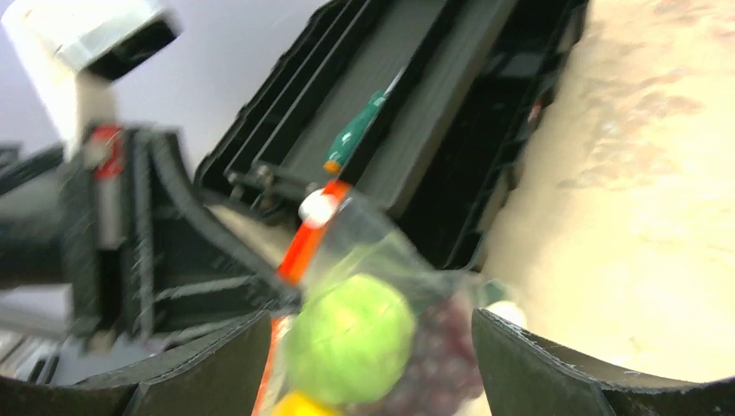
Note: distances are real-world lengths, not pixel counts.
Operator: Calculate the distance from the spot at pixel (263, 285) to the spot at pixel (604, 277). Answer in a sentence.
Robot: The spot at pixel (263, 285) and the spot at pixel (604, 277) are 32.5 cm apart.
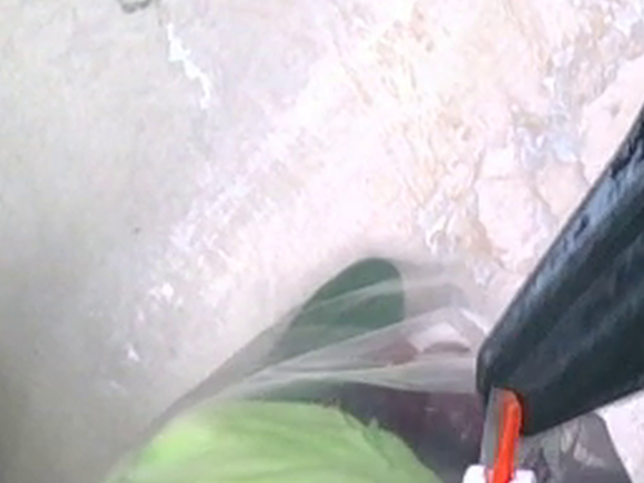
Operator: Calculate the distance from the spot at pixel (509, 311) to the spot at pixel (412, 68). Answer in a sentence.
Robot: The spot at pixel (509, 311) and the spot at pixel (412, 68) are 25.4 cm apart.
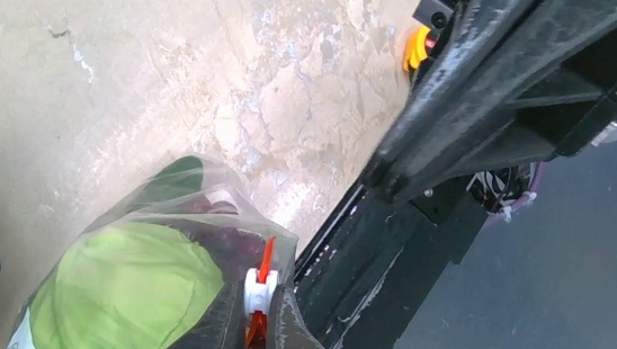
Operator: Calculate the distance from the spot at pixel (466, 181) to the spot at pixel (374, 104). Answer in a sentence.
Robot: The spot at pixel (466, 181) and the spot at pixel (374, 104) are 12.2 cm apart.
